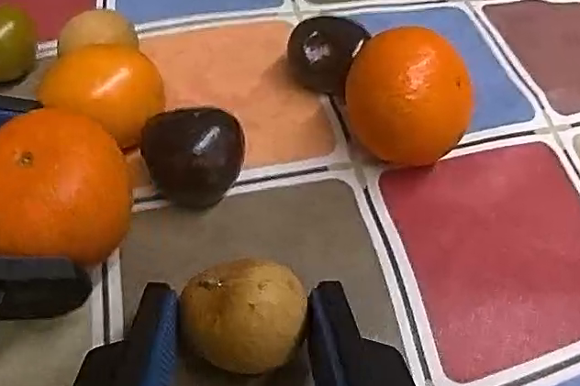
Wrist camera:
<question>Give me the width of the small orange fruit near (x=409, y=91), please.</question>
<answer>3.7cm</answer>
